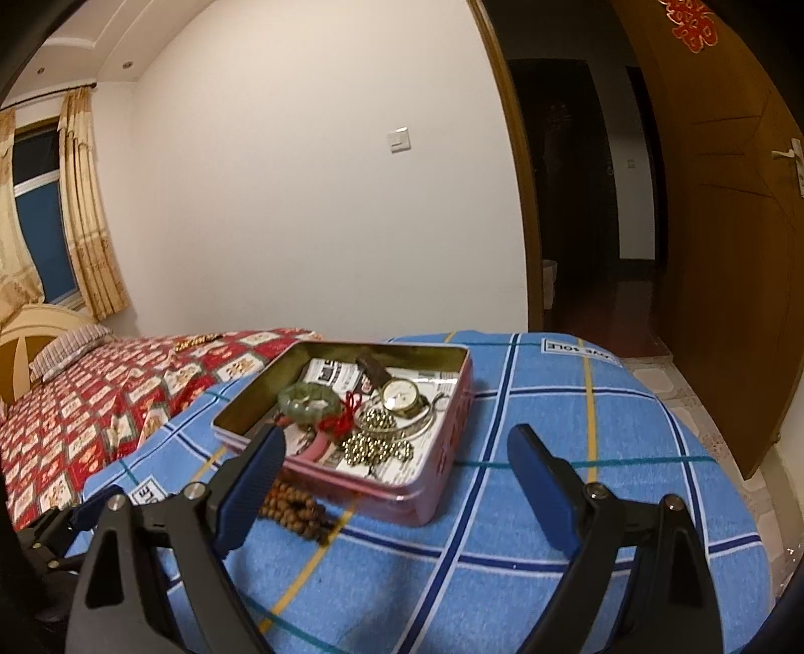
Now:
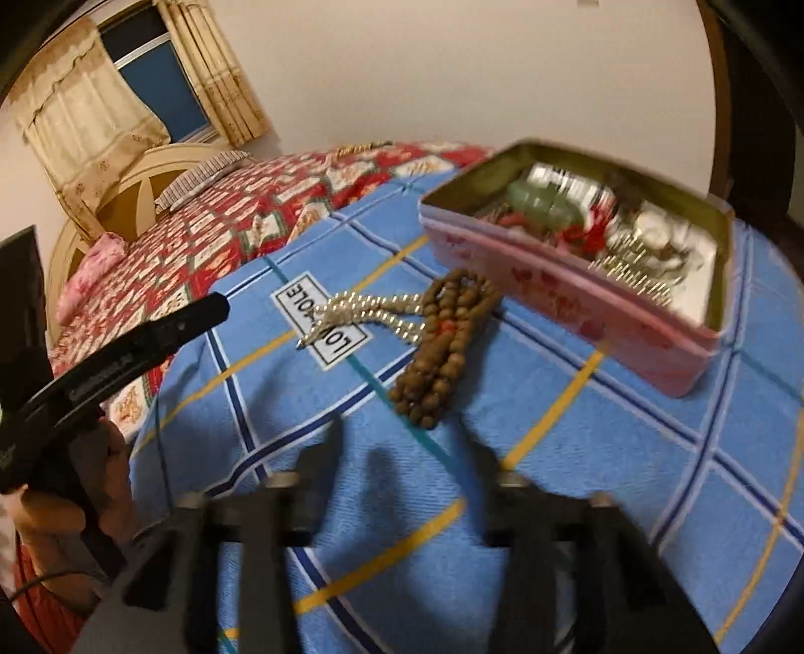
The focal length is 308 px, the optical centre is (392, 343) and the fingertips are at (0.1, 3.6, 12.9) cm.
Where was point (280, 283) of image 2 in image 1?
[133, 484]
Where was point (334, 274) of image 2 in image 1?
[170, 478]
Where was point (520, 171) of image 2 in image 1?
[301, 369]
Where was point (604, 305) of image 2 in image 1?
[330, 485]
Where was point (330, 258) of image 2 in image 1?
[166, 465]
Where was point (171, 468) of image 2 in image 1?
out of view
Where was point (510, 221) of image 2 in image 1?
[284, 420]
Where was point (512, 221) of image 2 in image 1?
[286, 420]
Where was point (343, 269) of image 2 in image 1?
[175, 473]
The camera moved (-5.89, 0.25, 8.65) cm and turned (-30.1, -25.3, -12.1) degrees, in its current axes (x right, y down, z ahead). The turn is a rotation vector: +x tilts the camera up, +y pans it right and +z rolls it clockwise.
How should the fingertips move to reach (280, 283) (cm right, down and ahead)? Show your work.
Match in image 1: (133, 484)
Lens distortion: too large to triangulate
Estimated depth ~ 24.4 cm
Right of the camera ~ -9.4 cm
Down from the camera ~ -5.0 cm
From the fingertips = (right, down, depth) - fingertips = (-9.4, -5.0, 24.4) - (0.1, 3.6, 12.9) = (-9.5, -8.6, 11.5) cm
If I closed now, would that point be between the fingertips? no
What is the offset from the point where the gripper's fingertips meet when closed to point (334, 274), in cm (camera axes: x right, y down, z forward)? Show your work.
Match in image 1: (170, 478)
Lens distortion: too large to triangulate
Estimated depth ~ 24.0 cm
Right of the camera = (x - centre x) * depth / focal length = (334 - 392) * 24.0 / 308 = -4.5 cm
Down from the camera = (y - centre y) * depth / focal length = (274 - 343) * 24.0 / 308 = -5.4 cm
From the fingertips = (right, down, depth) - fingertips = (-4.5, -5.4, 24.0) - (0.1, 3.6, 12.9) = (-4.6, -9.0, 11.1) cm
If I closed now, would that point be between the fingertips? no
